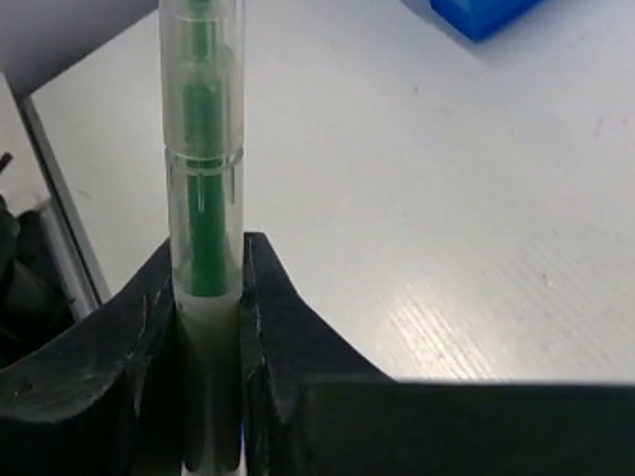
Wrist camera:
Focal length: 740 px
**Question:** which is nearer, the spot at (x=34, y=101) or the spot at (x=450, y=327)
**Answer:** spot at (x=450, y=327)

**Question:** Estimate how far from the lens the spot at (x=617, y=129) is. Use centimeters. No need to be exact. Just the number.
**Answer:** 47

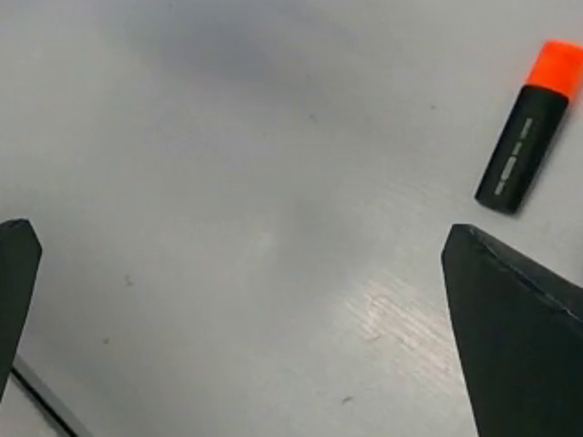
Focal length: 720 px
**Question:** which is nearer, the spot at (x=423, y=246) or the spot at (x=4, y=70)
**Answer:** spot at (x=423, y=246)

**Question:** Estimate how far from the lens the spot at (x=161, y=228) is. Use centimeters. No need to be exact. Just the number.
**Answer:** 47

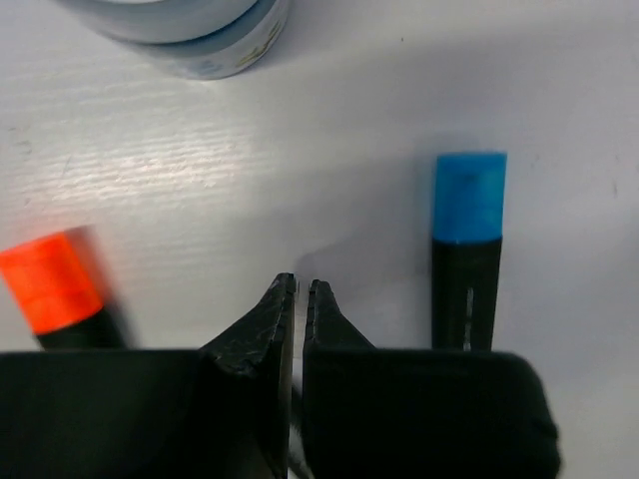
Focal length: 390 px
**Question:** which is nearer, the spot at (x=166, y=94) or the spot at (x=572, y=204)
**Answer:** spot at (x=166, y=94)

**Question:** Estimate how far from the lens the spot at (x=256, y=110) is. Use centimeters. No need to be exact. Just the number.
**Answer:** 15

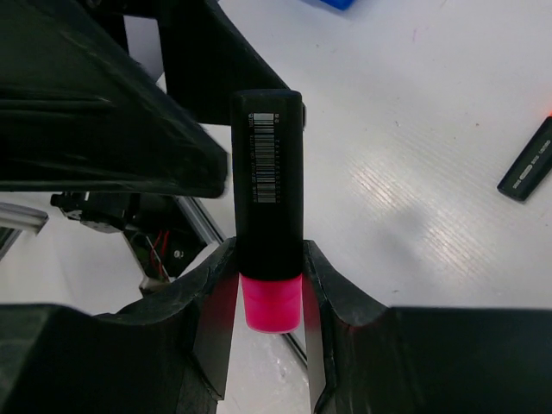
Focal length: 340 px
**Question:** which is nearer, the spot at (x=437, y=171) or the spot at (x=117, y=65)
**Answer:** spot at (x=117, y=65)

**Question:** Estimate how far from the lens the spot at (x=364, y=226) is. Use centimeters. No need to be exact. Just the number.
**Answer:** 35

